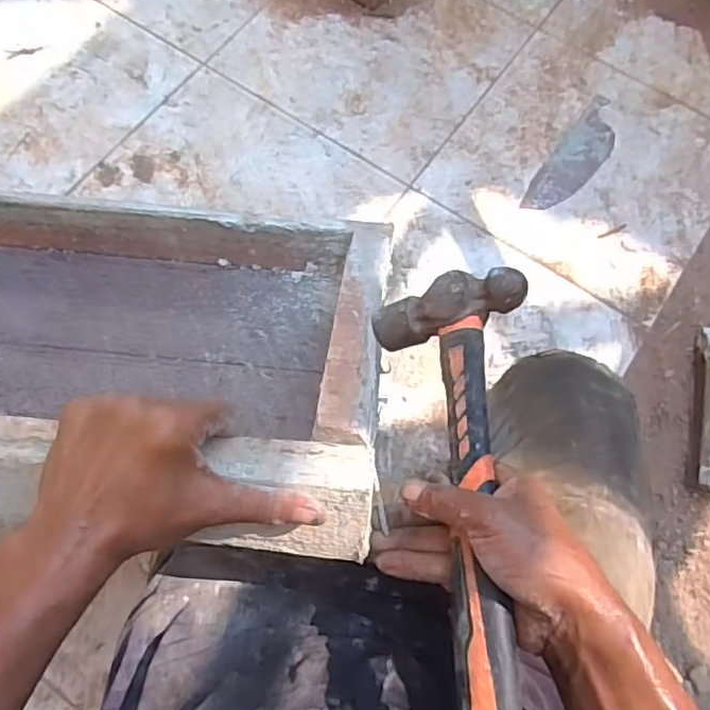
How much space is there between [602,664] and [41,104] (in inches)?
40.73

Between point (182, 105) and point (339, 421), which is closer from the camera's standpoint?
point (339, 421)

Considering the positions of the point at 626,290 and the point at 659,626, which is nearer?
the point at 659,626

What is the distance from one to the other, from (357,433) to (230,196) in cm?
62.8

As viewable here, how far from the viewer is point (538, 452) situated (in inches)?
19.93

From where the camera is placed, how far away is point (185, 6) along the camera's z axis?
3.401 ft

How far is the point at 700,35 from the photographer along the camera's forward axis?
1045 millimetres

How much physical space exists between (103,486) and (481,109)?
0.871 meters

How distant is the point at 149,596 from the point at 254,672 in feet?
0.382

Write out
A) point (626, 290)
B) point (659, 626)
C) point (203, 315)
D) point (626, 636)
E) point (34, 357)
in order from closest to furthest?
point (626, 636) < point (34, 357) < point (203, 315) < point (659, 626) < point (626, 290)

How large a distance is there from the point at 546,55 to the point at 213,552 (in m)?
0.925

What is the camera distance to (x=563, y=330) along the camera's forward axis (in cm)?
86.4

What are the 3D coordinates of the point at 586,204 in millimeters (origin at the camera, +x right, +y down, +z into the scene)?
(336, -219, 934)

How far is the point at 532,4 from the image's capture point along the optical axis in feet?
3.481

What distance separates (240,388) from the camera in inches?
20.22

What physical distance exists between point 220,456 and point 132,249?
40.1cm

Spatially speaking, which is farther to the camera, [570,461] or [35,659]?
[570,461]

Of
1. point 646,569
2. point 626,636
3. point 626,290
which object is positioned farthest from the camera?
point 626,290

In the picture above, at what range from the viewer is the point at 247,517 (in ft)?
1.130

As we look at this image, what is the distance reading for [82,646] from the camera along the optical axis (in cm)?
67.8

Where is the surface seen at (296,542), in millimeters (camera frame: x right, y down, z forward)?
(-37, 118, 385)

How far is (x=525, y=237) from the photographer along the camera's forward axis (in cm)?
91.2

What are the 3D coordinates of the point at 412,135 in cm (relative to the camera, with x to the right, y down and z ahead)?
(8.6, -33.5, 96.8)
